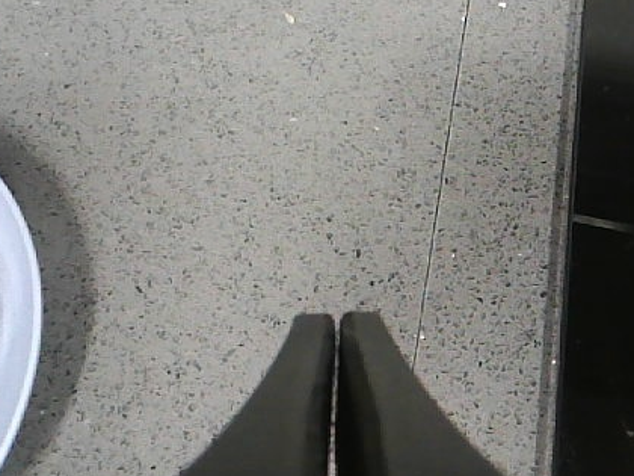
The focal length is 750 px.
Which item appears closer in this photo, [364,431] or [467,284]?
[364,431]

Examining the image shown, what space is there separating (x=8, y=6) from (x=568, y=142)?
0.292m

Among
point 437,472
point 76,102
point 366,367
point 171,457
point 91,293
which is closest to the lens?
point 437,472

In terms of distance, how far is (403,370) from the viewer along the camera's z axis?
3.77 inches

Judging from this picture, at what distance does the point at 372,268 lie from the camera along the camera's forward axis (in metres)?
0.336

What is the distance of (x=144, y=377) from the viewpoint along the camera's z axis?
12.38 inches

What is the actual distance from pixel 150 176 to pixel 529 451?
20.4 centimetres

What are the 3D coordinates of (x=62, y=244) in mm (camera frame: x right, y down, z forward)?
(-112, 2, 336)

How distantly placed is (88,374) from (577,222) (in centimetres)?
22.5

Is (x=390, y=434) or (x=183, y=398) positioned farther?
(x=183, y=398)

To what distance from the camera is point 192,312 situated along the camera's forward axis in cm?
32.5

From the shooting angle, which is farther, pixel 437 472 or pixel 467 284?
pixel 467 284

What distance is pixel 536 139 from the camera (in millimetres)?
365

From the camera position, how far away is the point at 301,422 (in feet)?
0.280

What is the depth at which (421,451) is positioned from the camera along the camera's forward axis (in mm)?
79

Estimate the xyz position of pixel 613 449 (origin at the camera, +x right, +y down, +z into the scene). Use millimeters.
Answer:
(120, 85, 306)

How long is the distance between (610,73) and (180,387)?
262 mm

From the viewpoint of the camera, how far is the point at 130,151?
354 millimetres

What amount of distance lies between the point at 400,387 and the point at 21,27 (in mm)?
349

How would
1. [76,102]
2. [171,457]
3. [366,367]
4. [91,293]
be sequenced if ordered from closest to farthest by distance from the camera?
1. [366,367]
2. [171,457]
3. [91,293]
4. [76,102]

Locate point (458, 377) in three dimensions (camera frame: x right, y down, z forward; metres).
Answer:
(0.060, 0.058, 0.319)

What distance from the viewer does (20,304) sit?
1.000 feet

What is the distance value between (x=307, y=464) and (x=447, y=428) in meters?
0.017
